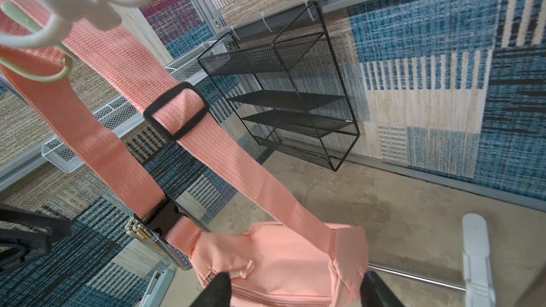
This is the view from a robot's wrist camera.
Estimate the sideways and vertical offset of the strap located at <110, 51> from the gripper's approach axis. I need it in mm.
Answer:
129 millimeters to the left / 86 millimeters up
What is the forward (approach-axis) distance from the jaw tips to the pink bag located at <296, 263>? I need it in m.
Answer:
0.170 meters
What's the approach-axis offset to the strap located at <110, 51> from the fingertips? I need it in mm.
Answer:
101 millimeters
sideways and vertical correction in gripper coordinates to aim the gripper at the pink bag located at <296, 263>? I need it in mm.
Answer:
1 millimeter to the left, 187 millimeters down
